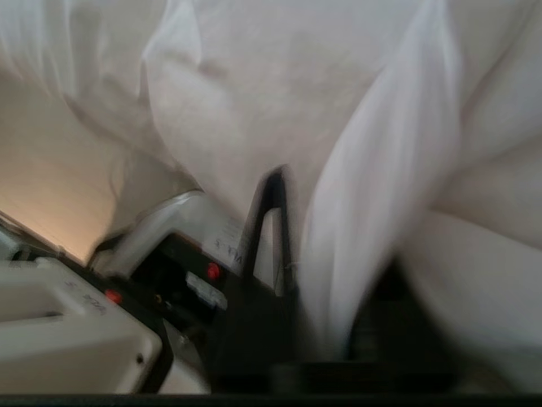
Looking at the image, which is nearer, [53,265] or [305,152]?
[305,152]

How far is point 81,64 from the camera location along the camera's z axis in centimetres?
43.0

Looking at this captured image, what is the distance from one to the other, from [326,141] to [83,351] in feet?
0.992

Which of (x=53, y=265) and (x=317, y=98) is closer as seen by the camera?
(x=317, y=98)

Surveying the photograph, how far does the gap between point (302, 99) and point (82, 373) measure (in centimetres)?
33.4

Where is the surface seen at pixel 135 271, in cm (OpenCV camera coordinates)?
(-29.5, 14.8, 80.0)

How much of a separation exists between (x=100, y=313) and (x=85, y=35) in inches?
12.19

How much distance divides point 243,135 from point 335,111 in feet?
0.296

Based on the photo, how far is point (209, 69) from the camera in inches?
13.08

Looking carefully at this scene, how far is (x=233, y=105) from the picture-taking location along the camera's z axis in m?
0.326

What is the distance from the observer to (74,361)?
350 mm

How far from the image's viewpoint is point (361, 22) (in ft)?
0.893

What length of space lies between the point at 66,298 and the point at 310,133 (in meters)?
0.333

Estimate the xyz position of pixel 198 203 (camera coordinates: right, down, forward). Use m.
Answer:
(-0.149, 0.000, 0.759)

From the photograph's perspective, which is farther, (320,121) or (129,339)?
(129,339)

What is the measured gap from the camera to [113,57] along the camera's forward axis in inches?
16.08

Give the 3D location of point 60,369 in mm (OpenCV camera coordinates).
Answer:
(-195, 154, 340)

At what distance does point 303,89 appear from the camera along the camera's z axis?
0.291m

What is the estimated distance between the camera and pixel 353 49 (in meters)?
0.273

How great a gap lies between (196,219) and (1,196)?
3.354 feet

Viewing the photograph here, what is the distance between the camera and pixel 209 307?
71.6 centimetres
